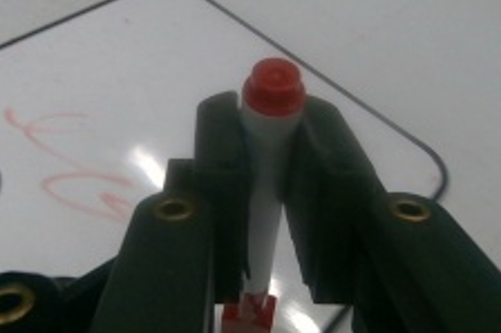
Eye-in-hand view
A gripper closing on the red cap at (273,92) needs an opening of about 0.4 inches.
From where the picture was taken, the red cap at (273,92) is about 3.5 inches away.
